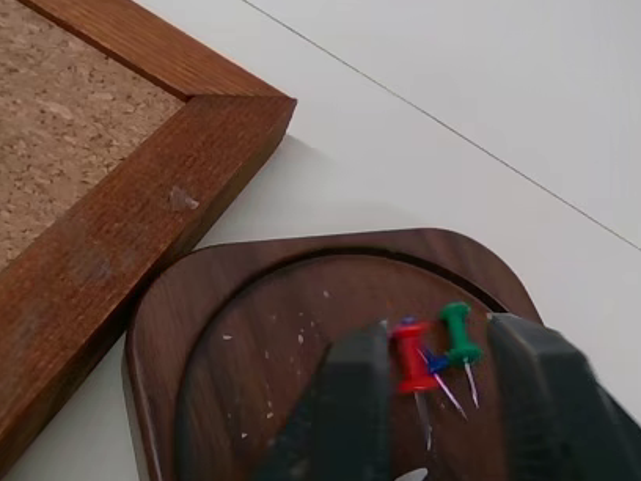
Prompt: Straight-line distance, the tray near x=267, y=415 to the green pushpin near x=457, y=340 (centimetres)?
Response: 4.6

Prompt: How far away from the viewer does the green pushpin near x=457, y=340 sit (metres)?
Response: 0.132

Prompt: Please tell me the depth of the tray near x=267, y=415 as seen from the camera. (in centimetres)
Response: 11.1

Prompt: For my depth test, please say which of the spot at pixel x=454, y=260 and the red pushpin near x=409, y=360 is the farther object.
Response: spot at pixel x=454, y=260

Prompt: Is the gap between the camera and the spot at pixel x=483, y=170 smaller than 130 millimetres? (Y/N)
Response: N

